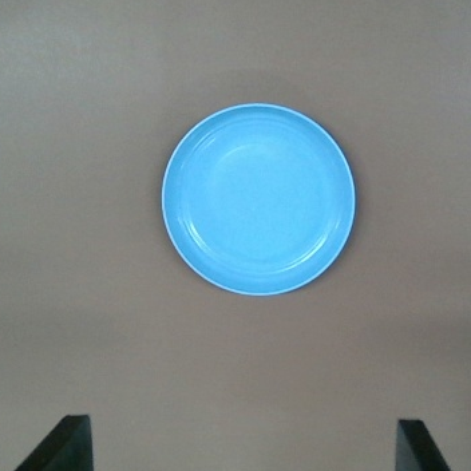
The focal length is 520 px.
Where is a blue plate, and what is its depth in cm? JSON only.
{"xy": [257, 200], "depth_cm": 55.0}
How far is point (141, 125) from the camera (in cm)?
54.1
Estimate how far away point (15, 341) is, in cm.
60.0
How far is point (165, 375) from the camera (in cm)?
60.3
